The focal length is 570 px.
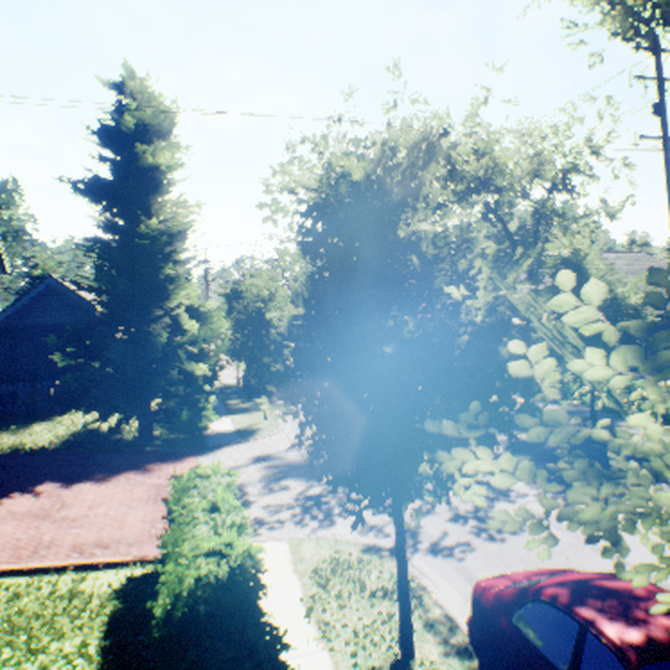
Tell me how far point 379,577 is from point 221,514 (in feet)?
10.7

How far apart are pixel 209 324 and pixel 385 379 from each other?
52.9 ft

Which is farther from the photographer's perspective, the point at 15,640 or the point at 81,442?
the point at 81,442

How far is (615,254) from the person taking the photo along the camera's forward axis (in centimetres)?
3911

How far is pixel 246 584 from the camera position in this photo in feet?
22.7

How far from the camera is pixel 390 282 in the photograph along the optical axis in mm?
7363

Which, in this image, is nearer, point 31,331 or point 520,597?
point 520,597

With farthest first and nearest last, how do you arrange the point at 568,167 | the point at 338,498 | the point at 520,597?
the point at 568,167, the point at 338,498, the point at 520,597

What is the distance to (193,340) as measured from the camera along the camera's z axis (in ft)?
75.9

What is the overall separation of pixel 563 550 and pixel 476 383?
5415mm

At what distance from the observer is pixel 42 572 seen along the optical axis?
11634mm

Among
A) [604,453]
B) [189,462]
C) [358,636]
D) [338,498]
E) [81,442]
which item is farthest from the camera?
[81,442]

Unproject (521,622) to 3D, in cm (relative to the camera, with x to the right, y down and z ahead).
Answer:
(206, 309, 652)

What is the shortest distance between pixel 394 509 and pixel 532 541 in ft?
21.9

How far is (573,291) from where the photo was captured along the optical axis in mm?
19895

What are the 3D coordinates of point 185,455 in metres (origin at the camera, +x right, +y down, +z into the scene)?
(-5.20, 4.12, 21.23)

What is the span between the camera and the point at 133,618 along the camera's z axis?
31.7 ft

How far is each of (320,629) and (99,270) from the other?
1693cm

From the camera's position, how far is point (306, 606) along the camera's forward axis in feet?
32.2

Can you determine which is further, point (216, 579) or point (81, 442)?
point (81, 442)

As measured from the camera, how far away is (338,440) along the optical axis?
7480 mm

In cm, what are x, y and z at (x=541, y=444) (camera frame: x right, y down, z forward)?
(690, 355, 1922)

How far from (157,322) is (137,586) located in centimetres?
1190
